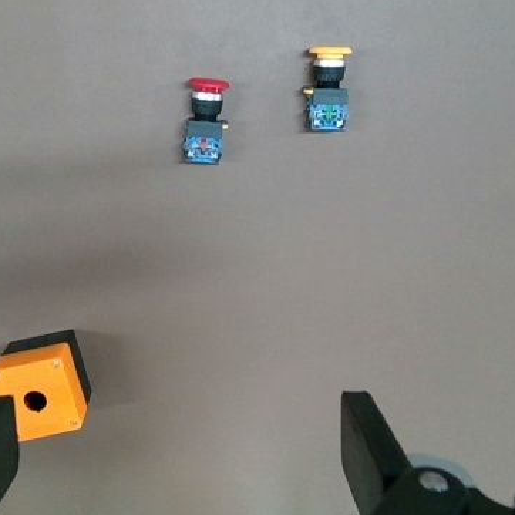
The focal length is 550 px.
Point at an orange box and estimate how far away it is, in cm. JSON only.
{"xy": [39, 370], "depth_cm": 51.2}
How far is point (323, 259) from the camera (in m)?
0.565
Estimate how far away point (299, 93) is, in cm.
52.7
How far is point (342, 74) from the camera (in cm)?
50.1
